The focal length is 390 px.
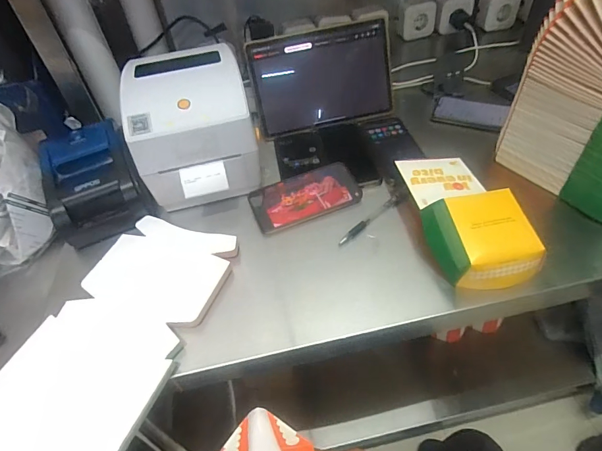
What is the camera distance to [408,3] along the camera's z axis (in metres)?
0.89

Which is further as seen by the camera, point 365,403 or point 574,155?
point 365,403

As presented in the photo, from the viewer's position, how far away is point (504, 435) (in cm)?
109.5

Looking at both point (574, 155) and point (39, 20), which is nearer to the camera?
point (574, 155)

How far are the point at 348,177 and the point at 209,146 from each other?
0.21 meters

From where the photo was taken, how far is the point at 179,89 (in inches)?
21.39

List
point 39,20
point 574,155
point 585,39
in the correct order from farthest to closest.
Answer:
point 39,20
point 574,155
point 585,39

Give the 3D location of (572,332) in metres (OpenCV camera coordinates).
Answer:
(0.703, 0.277, 1.002)

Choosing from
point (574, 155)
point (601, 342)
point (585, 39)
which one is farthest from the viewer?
point (601, 342)

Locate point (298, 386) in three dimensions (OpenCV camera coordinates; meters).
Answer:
(-0.008, 0.445, 1.071)

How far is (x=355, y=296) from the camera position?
18.95 inches

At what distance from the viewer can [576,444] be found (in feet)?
3.34

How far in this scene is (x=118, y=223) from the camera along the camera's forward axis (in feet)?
1.87

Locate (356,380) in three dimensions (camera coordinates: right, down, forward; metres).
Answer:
(0.157, 0.441, 1.096)

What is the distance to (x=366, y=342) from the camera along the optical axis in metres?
0.45

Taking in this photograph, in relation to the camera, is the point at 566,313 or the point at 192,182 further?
the point at 566,313

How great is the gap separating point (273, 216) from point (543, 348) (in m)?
0.91

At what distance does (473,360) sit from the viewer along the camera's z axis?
1.08 metres

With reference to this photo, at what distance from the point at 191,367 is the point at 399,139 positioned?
0.48 meters

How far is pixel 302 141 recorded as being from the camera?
2.234ft

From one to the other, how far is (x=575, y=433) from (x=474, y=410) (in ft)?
0.84

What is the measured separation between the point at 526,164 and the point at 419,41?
51.7cm

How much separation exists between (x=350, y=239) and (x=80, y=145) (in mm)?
429
